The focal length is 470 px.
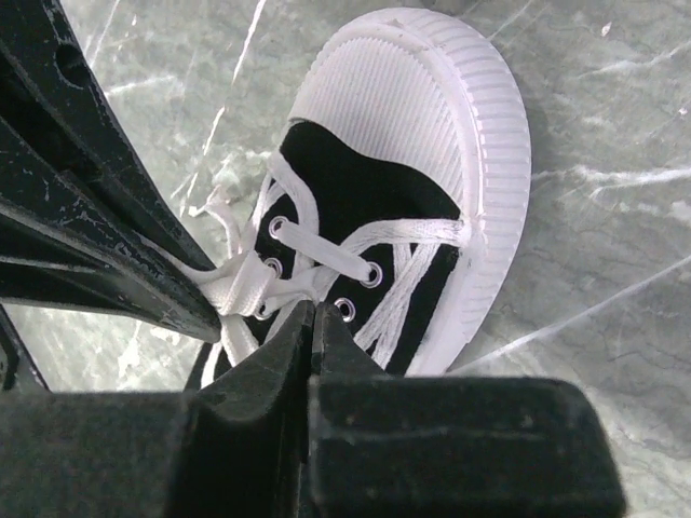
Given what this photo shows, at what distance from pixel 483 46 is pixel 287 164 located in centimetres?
7.6

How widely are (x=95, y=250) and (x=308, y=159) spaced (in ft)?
0.267

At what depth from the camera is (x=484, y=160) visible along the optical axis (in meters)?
0.139

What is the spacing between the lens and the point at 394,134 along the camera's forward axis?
5.83 inches

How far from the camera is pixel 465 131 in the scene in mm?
138

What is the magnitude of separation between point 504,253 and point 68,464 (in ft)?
0.473

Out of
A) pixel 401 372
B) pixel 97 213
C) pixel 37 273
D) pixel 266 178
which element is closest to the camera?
pixel 97 213

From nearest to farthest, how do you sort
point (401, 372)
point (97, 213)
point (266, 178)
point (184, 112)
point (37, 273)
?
point (97, 213)
point (37, 273)
point (401, 372)
point (266, 178)
point (184, 112)

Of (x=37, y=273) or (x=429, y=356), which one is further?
(x=429, y=356)

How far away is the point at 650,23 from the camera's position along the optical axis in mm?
140

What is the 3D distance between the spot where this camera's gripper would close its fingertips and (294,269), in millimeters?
24

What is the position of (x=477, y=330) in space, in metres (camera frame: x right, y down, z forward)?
(0.051, 0.027, 0.181)

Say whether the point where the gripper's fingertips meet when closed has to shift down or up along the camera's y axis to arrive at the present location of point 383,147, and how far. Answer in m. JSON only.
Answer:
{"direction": "up", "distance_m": 0.054}

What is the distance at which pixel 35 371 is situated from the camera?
427 millimetres

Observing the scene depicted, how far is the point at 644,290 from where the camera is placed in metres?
0.149

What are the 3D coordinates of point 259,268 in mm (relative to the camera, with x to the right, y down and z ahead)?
(-25, 3, 134)

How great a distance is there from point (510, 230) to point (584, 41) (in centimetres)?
6.5

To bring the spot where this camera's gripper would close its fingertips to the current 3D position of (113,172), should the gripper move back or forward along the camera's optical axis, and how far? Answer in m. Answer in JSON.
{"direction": "back", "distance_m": 0.039}

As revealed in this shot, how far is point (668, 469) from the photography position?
150mm

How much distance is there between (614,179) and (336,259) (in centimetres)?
9.3

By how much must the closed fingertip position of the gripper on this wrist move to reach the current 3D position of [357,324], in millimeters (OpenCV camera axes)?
(13, 4, 8)

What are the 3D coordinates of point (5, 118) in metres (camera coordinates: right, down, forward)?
(-0.074, -0.031, 0.099)

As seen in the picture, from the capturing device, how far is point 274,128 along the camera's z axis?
22.9cm

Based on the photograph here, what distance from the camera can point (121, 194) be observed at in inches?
4.44

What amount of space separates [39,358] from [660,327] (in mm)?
471

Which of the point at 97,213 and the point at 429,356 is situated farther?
the point at 429,356

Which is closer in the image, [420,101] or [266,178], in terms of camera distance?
[420,101]
